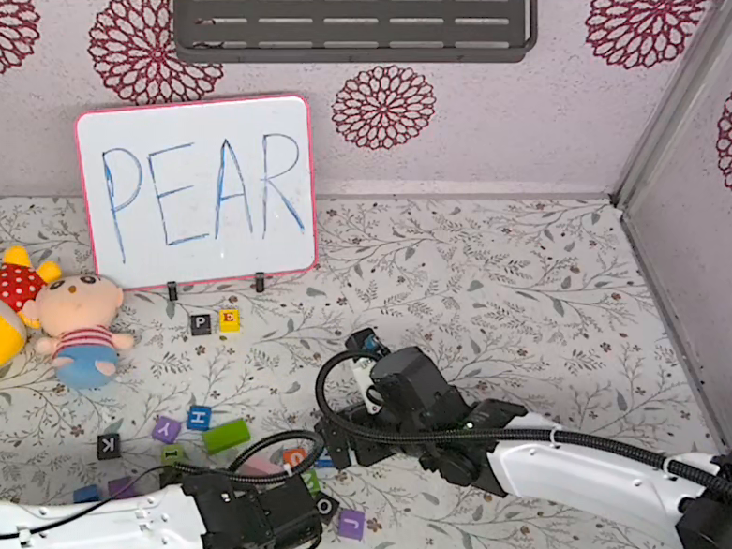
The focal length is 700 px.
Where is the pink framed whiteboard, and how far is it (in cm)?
(201, 190), 106.2 cm
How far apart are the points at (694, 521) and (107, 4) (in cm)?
92.1
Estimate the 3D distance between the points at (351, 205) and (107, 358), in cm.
51.5
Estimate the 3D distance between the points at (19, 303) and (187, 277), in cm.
25.2
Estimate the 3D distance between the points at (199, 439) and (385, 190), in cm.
58.6
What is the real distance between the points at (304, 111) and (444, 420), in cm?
53.2
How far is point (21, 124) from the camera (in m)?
1.159
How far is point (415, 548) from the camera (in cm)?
86.1
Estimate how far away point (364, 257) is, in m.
1.160
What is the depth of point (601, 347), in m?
1.044
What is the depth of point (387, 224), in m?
1.206
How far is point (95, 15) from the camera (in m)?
1.012
